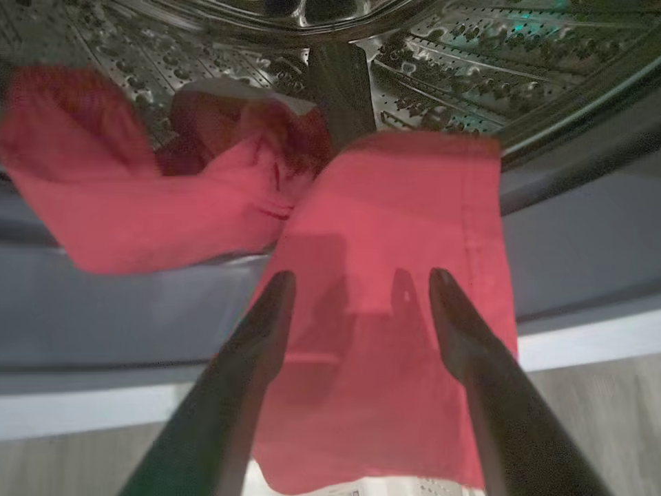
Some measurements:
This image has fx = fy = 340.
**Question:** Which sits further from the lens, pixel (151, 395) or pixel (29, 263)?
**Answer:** Farther: pixel (151, 395)

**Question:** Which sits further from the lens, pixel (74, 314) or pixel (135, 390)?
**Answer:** Farther: pixel (135, 390)

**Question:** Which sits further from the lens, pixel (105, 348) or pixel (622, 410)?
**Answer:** Farther: pixel (622, 410)

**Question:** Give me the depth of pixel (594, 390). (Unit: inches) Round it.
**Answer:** The depth is 21 in.

